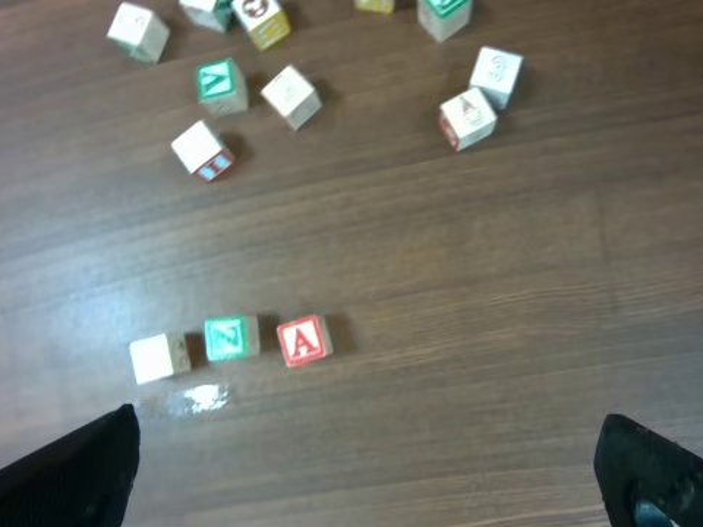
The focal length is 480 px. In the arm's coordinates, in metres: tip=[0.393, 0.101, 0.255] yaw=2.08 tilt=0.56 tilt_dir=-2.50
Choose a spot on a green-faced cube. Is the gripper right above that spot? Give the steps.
Green-faced cube: pixel (230, 331)
Spot straight below the gripper: (397, 355)
Offset right in the image ≈ -0.119 m
Offset up in the image ≈ 0.017 m
Image right, in the arm's axes = (cos(yaw), sin(yaw)) = (cos(2.08), sin(2.08)) = (-0.487, 0.873)
Image up, in the arm's axes = (-sin(yaw), cos(yaw)) = (-0.873, -0.487)
Move = offset right · image right + offset up · image up = -0.119 · (-0.487, 0.873) + 0.017 · (-0.873, -0.487) = (0.043, -0.112) m
Goal = tip + move = (0.393, 0.101) + (0.043, -0.112) = (0.436, -0.011) m
Length of the move = √(0.043² + (-0.112)²) = 0.120 m
Lined up (within 0.02 m)? 0.120 ≥ 0.02, so no
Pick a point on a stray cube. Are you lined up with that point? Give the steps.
Stray cube: pixel (207, 160)
Spot straight below the gripper: (397, 355)
Offset right in the image ≈ -0.142 m
Offset up in the image ≈ 0.145 m
Image right, in the arm's axes = (cos(yaw), sin(yaw)) = (cos(2.08), sin(2.08)) = (-0.487, 0.873)
Image up, in the arm's axes = (-sin(yaw), cos(yaw)) = (-0.873, -0.487)
Move = offset right · image right + offset up · image up = -0.142 · (-0.487, 0.873) + 0.145 · (-0.873, -0.487) = (-0.057, -0.195) m
Goal = tip + move = (0.393, 0.101) + (-0.057, -0.195) = (0.336, -0.094) m
Length of the move = √((-0.057)² + (-0.195)²) = 0.203 m
Lined up (within 0.02 m)? 0.203 ≥ 0.02, so no
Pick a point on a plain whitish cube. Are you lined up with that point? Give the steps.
Plain whitish cube: pixel (497, 68)
Spot straight below the gripper: (397, 355)
Offset right in the image ≈ 0.073 m
Offset up in the image ≈ 0.208 m
Image right, in the arm's axes = (cos(yaw), sin(yaw)) = (cos(2.08), sin(2.08)) = (-0.487, 0.873)
Image up, in the arm's axes = (-sin(yaw), cos(yaw)) = (-0.873, -0.487)
Move = offset right · image right + offset up · image up = 0.073 · (-0.487, 0.873) + 0.208 · (-0.873, -0.487) = (-0.217, -0.038) m
Goal = tip + move = (0.393, 0.101) + (-0.217, -0.038) = (0.176, 0.063) m
Length of the move = √((-0.217)² + (-0.038)²) = 0.220 m
Lined up (within 0.02 m)? 0.220 ≥ 0.02, so no
